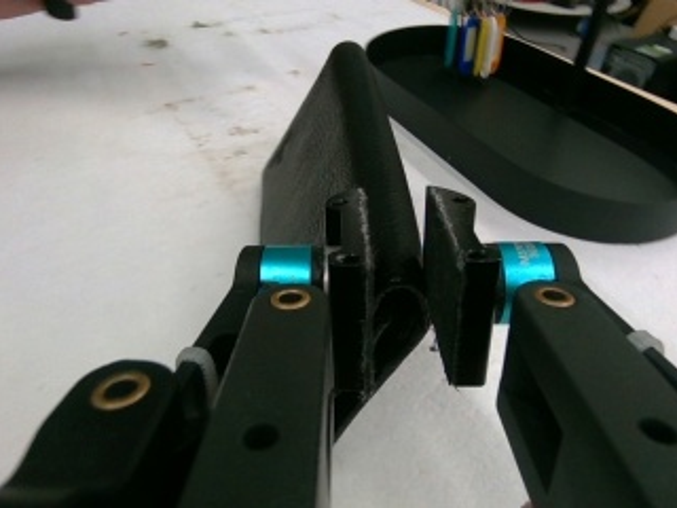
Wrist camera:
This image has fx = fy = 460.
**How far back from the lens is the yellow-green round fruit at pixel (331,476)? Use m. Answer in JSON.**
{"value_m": null}

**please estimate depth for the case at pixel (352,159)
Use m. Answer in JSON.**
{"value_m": 0.161}

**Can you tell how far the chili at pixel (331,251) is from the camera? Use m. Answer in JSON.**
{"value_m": null}

